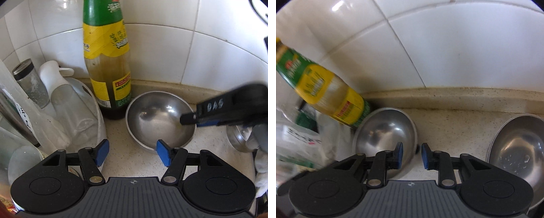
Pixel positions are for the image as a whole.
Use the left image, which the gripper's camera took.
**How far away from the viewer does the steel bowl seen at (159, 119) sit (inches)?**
9.1in

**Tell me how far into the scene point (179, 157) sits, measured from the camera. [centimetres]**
8.1cm

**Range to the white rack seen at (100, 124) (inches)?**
7.0in

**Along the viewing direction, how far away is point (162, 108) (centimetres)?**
23.2cm

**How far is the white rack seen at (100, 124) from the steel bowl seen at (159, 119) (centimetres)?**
11.1cm

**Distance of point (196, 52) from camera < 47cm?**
Yes

